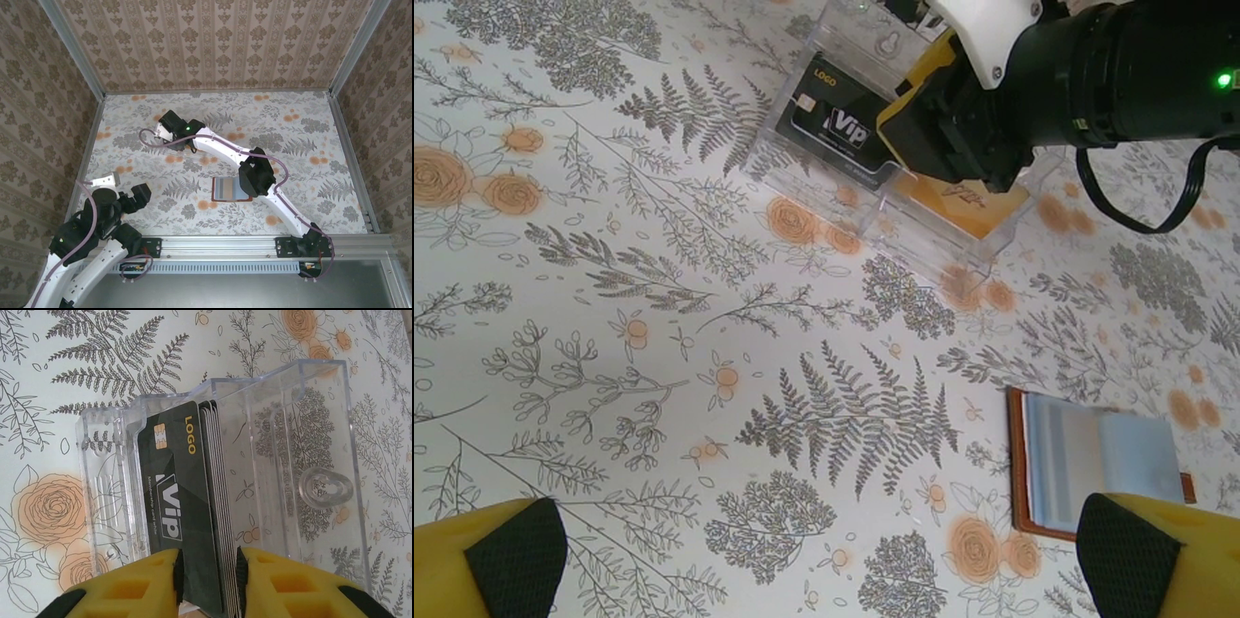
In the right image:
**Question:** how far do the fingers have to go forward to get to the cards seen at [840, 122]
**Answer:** The axial distance from the jaws to the cards seen at [840, 122] is 31.6 cm.

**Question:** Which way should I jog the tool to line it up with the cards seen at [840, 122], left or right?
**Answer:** Aligning the TCP with the cards seen at [840, 122] requires a shift to the right.

